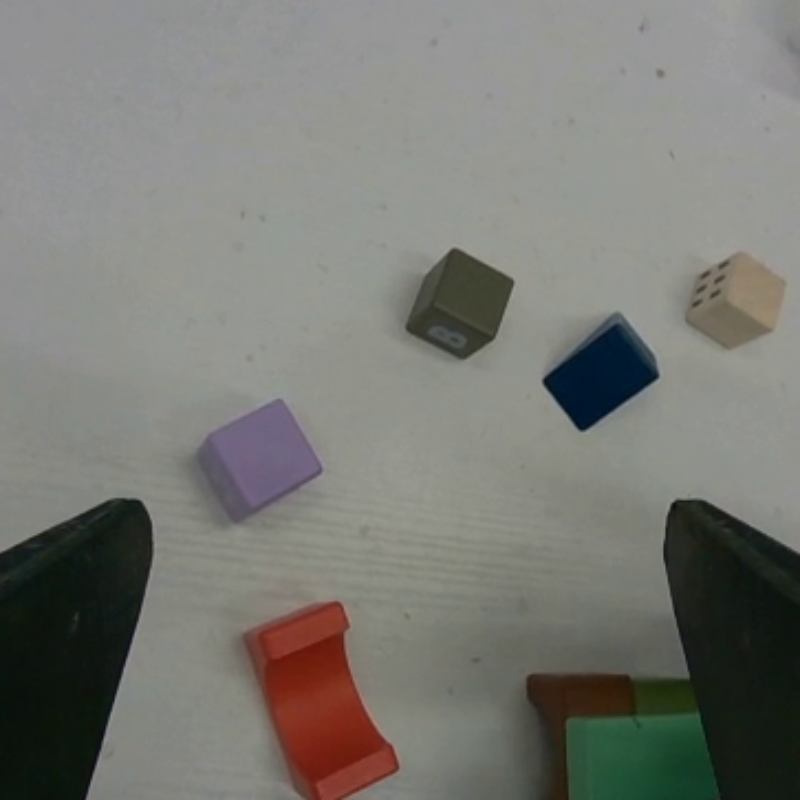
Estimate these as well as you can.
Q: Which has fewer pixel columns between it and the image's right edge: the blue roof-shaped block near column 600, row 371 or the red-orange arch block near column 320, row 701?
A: The blue roof-shaped block.
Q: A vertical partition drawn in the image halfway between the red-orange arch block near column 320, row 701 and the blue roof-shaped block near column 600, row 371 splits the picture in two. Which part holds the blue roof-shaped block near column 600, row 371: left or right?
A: Right.
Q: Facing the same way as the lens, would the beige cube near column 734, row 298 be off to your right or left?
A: Right.
